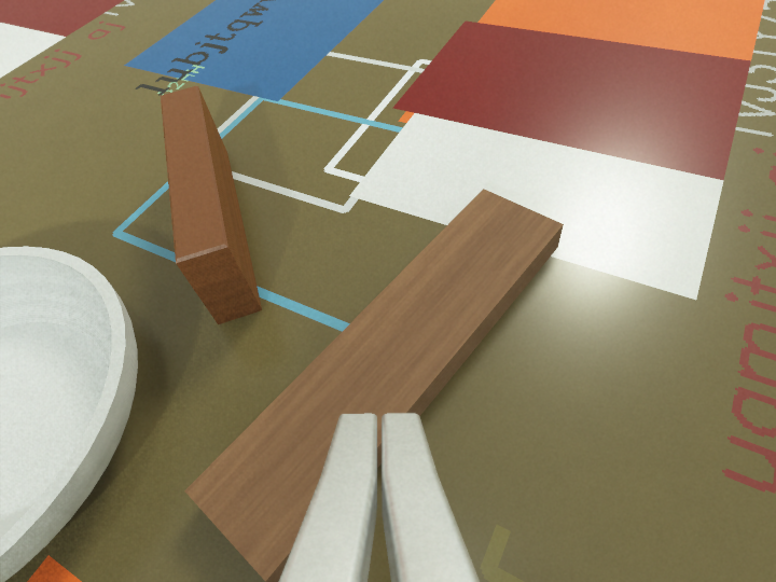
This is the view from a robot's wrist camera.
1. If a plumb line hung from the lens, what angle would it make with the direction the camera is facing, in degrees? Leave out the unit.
37
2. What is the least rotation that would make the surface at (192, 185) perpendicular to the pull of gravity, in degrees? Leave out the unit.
0
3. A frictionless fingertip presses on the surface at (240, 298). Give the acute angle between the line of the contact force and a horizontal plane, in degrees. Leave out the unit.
0
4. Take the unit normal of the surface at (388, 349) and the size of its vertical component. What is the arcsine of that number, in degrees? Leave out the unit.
90
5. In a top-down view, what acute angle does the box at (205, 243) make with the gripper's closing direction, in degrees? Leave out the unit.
72
